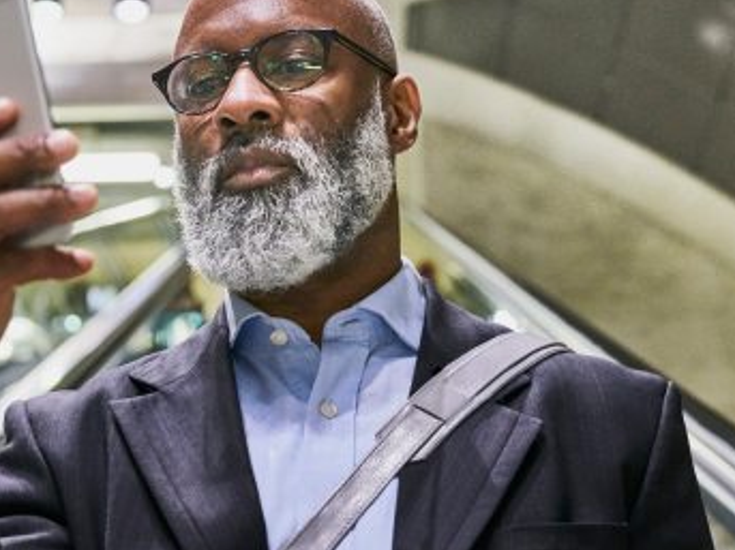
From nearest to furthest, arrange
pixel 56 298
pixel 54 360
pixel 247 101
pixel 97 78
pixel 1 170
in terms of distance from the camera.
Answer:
pixel 1 170 → pixel 247 101 → pixel 54 360 → pixel 56 298 → pixel 97 78

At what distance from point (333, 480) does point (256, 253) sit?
11.9 inches

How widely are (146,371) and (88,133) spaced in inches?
680

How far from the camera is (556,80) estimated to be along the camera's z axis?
43.1 feet

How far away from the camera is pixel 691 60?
1096 centimetres

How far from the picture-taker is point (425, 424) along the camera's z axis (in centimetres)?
145

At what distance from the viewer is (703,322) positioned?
1348 cm

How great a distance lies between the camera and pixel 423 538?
1.36 m

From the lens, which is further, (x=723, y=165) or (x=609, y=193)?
(x=609, y=193)

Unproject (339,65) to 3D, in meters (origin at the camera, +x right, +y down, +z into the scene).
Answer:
(-0.04, -0.29, 1.60)

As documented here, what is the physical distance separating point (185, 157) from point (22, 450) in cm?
46

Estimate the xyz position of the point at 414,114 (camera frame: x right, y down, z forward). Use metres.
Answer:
(0.07, -0.26, 1.82)

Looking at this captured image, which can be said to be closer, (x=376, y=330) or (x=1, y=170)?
(x=1, y=170)

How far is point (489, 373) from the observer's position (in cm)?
152

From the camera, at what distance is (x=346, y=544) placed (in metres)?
1.39

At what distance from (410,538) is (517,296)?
4.66m

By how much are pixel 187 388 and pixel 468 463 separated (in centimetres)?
39

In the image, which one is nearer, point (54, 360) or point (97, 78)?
point (54, 360)

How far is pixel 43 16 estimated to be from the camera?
12.7 meters

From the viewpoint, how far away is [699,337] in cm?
1338

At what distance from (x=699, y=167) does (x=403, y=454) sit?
37.8 feet

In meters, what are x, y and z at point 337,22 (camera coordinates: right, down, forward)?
(-0.04, -0.37, 1.64)

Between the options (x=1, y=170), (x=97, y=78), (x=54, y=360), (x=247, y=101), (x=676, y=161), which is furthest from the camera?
(x=97, y=78)
